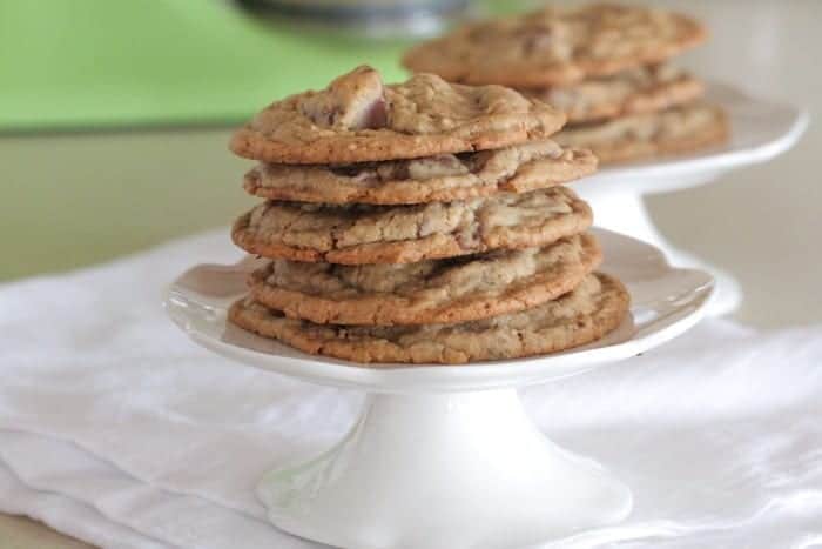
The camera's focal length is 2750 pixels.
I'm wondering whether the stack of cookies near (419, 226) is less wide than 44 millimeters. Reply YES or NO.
NO
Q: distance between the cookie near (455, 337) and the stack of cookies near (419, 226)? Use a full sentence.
The actual distance between the cookie near (455, 337) and the stack of cookies near (419, 226) is close to 29 millimeters.
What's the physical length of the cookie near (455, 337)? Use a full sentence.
At full length, the cookie near (455, 337) measures close to 98 millimeters.
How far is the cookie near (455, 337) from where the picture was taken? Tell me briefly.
The depth at the cookie near (455, 337) is 688 millimeters.
